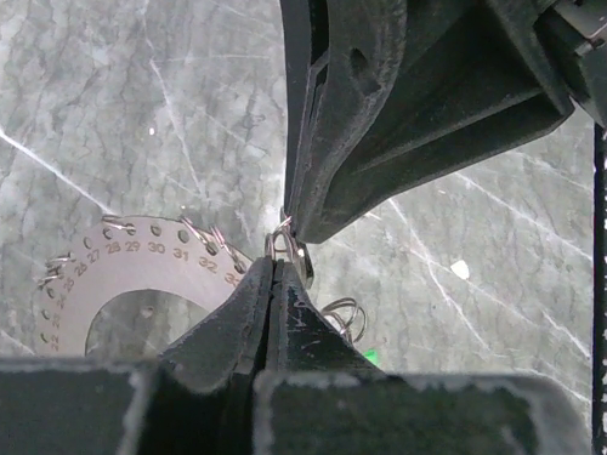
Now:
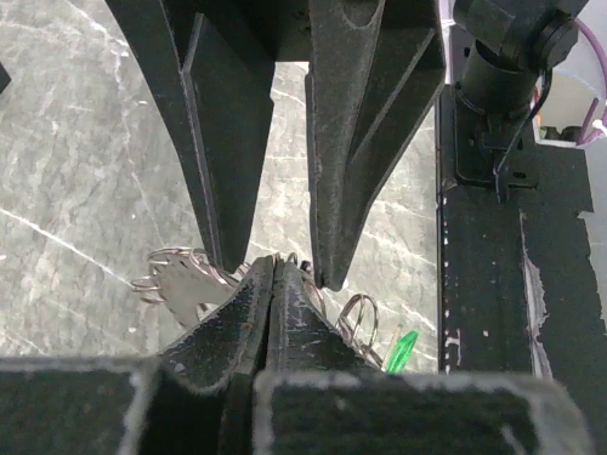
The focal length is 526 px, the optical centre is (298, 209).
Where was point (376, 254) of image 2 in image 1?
[511, 232]
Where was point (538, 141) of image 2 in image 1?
out of view
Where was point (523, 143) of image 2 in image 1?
out of view
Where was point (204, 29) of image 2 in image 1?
moved
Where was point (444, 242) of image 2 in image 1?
[605, 225]
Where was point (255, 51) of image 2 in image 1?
moved
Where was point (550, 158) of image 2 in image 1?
out of view
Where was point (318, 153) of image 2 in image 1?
moved
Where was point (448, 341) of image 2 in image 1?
out of view
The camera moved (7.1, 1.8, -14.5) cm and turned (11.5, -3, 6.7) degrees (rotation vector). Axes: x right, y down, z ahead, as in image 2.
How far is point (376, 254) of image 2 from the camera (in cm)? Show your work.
Same point in image 1: (511, 232)
Lens distortion: small
Without the rotation = (511, 232) rotated by (-11.5, 3, -6.7) degrees = (557, 313)
Shift in x = 557 - 376 = 181 px
Pixels from centre = 557 - 298 = 259 px
Depth = (focal length * move right - pixels from centre * move ahead) / shift = (526 * 7.1 - 259 * (-14.5)) / 181 = (3734.6 - (-3755.5)) / 181 = 7490.1 / 181 = 41.4 cm
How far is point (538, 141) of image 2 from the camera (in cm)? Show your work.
Same point in image 1: out of view, so can't triangulate
Depth by eye ~ 46.7 cm
